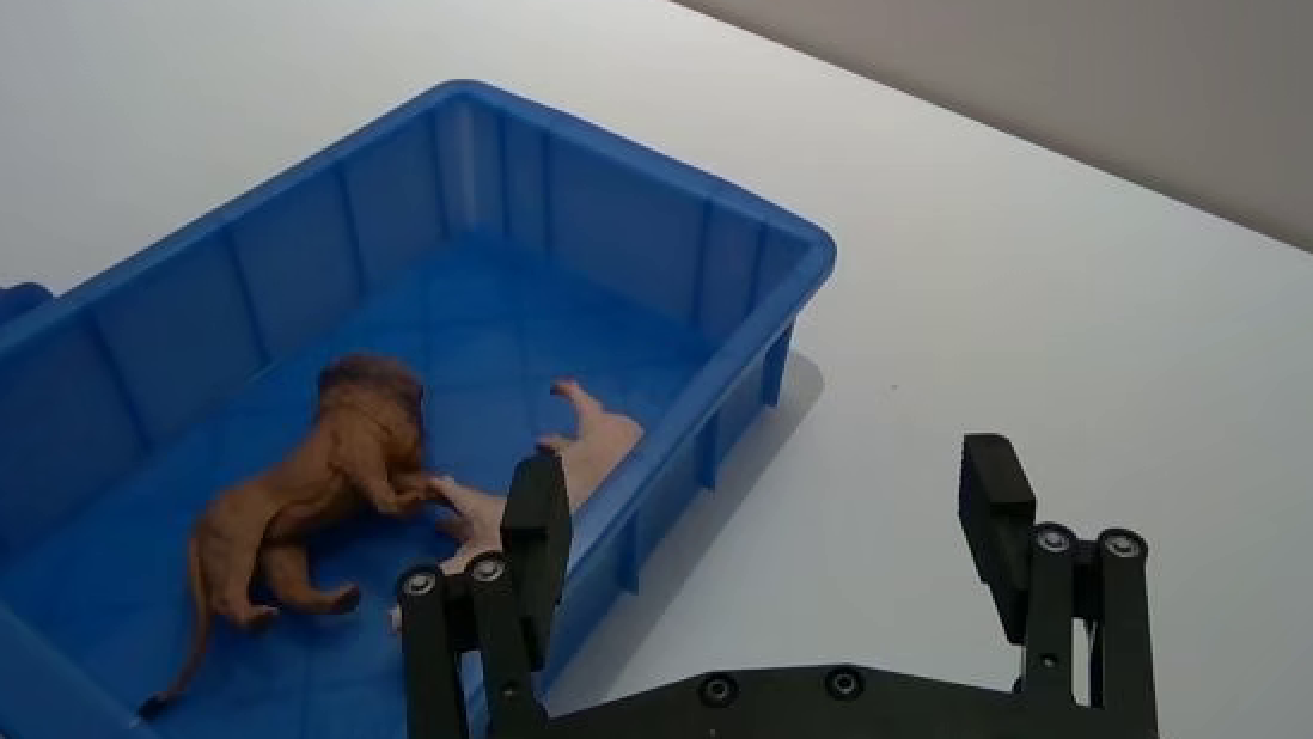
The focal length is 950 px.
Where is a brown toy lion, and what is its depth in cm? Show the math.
Pixel: (362, 453)
Edges: (220, 496), (353, 608)
Size in the image = sqrt((353 - 220)^2 + (608 - 496)^2) = 174 px
Physical size: about 5.2 cm
Depth = focal length * physical size / size in the image = 950 * 5.2 / 174 = 28.4 cm
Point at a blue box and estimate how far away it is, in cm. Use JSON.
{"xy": [484, 237], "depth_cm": 41.5}
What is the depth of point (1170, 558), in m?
0.326
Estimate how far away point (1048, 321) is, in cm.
41.6
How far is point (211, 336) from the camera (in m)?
0.316
